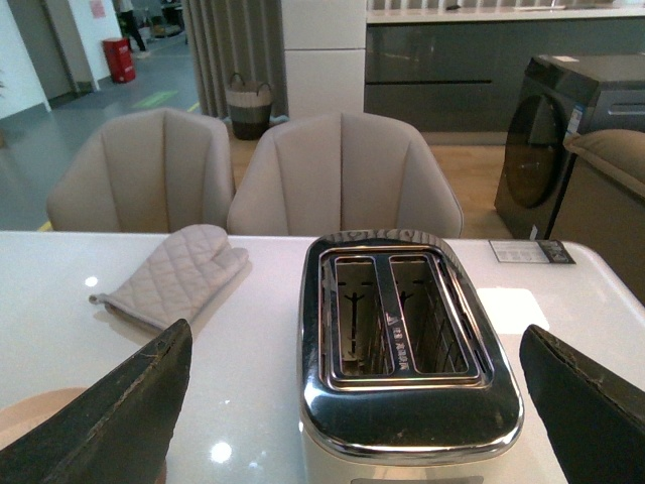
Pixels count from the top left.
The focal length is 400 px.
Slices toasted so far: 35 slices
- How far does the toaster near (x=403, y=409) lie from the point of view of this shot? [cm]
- 25.7 centimeters.
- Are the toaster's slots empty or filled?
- The toaster's slots are empty.
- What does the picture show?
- A shiny toaster and a quilted oven mitt sit on a white table, with padded chairs and a dark front-loading machine behind.
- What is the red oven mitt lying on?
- The mitt is light grey, and it's on the white table.
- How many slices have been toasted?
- 35 slices
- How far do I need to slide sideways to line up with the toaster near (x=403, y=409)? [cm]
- Right by 4.4 centimeters.
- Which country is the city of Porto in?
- Portugal
